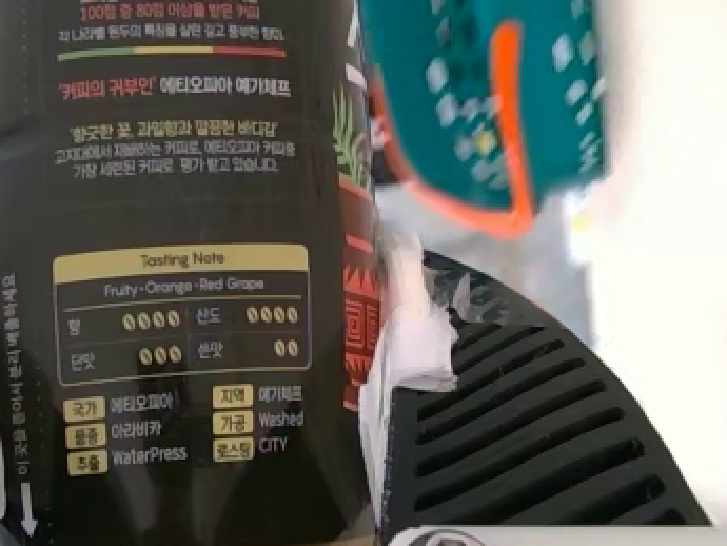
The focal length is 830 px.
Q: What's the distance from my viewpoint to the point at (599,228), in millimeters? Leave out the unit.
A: 570
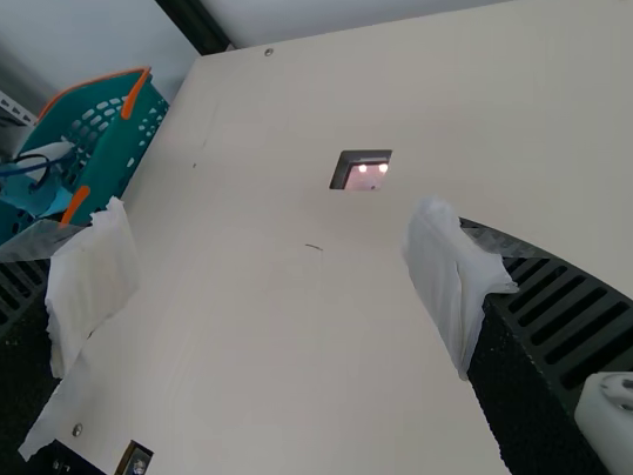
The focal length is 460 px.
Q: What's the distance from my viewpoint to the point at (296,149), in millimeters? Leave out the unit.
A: 565
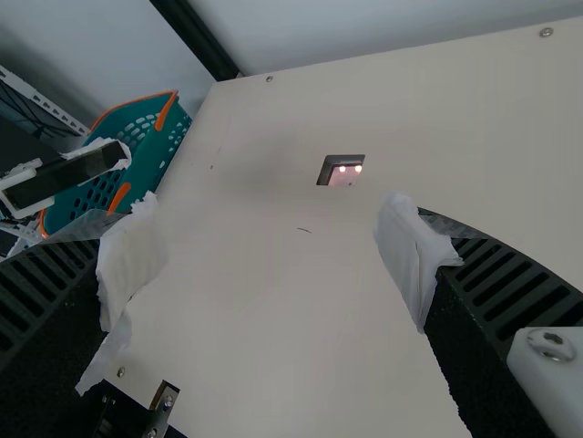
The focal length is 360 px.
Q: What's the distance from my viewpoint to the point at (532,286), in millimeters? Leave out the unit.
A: 74
